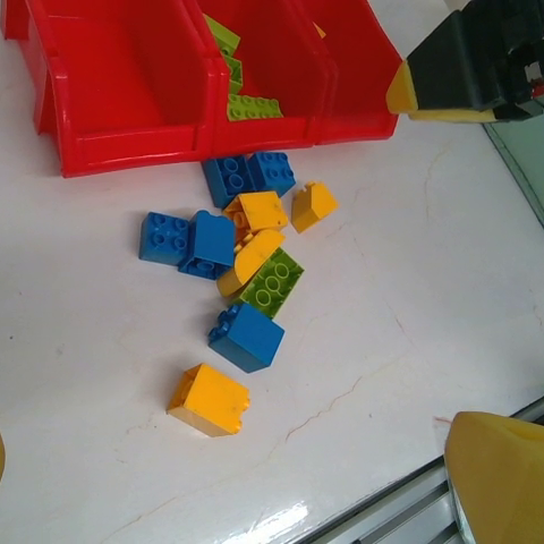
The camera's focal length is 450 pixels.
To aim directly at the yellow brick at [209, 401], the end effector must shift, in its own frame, down.
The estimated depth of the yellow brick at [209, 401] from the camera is 0.282 m.
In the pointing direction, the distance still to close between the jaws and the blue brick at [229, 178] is 0.292 m.
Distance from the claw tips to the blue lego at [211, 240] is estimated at 0.240 m.
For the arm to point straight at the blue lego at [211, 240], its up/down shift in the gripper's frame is 0.049 m down.
